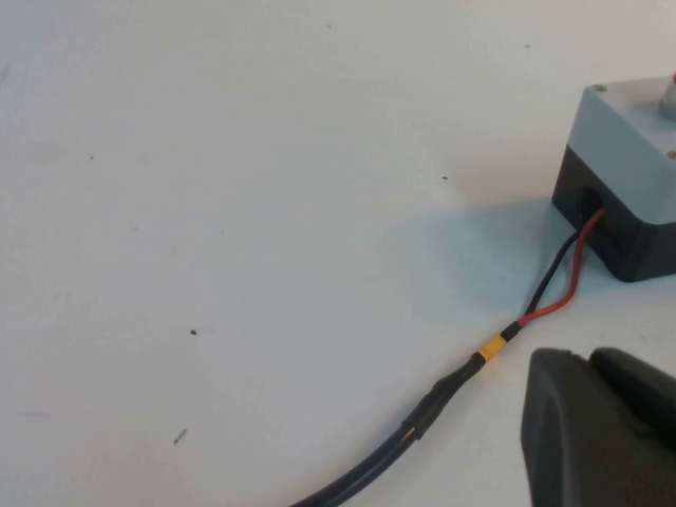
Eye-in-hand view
Operator: quick q: point x=176, y=419 farther from cam than point x=663, y=307? Answer yes or no.
Robot: no
Operator: What's the camera depth reading for point x=490, y=246?
Robot: 326 mm
Operator: which is deeper point x=106, y=99 or point x=587, y=249
Robot: point x=106, y=99
Operator: So how far away from us is point x=390, y=387 in this picture?
Robot: 263 mm
